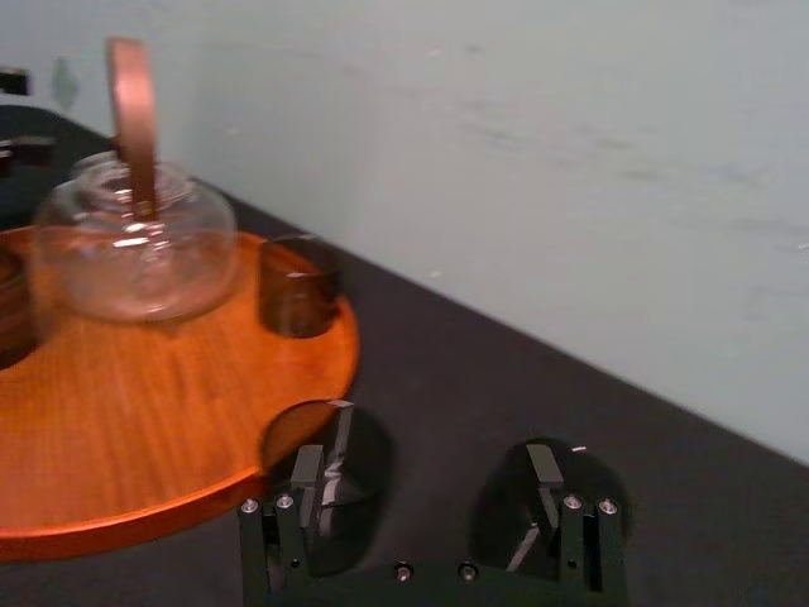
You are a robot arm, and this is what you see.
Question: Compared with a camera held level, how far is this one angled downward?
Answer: 31 deg

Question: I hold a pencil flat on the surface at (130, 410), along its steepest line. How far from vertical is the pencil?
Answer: 89 deg

